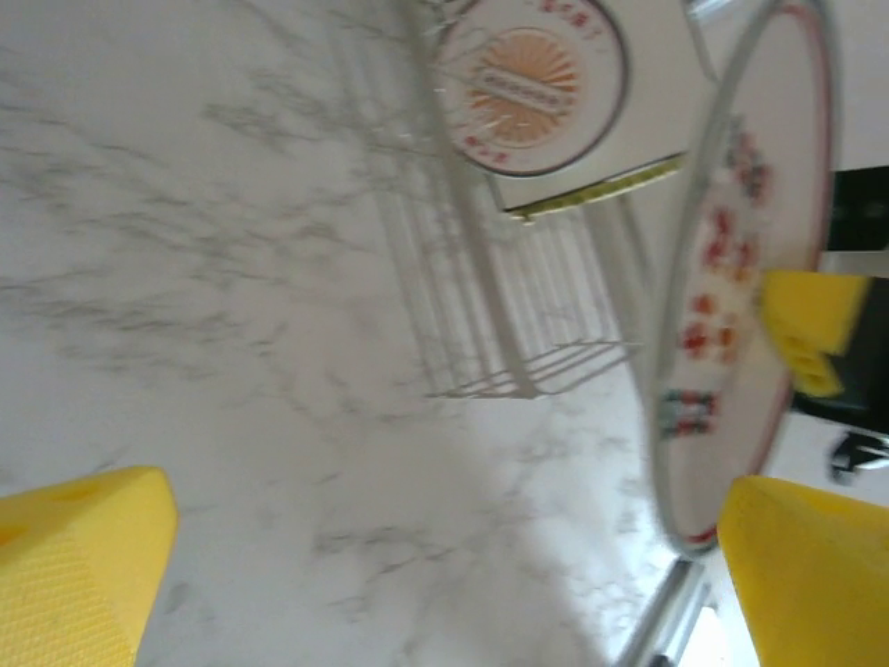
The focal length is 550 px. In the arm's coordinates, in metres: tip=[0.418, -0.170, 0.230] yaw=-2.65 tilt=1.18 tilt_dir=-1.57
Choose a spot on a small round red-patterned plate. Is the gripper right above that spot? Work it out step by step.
Small round red-patterned plate: pixel (754, 202)
Where the gripper would land: (57, 540)
Gap right in the image ~ 0.114 m
Gap up in the image ~ 0.111 m
Image right, in the arm's axes = (cos(yaw), sin(yaw)) = (cos(-2.65), sin(-2.65)) = (-0.882, -0.472)
Image up, in the arm's axes = (-sin(yaw), cos(yaw)) = (0.472, -0.882)
Move = gap right * image right + gap up * image up = 0.114 * (-0.882, -0.472) + 0.111 * (0.472, -0.882) = (-0.048, -0.152) m
New position = tip + move = (0.418, -0.170) + (-0.048, -0.152) = (0.370, -0.322) m
Distance to move = sqrt((-0.048)**2 + (-0.152)**2) = 0.159 m
Lined up (within 0.02 m)? 0.159 >= 0.02, so no
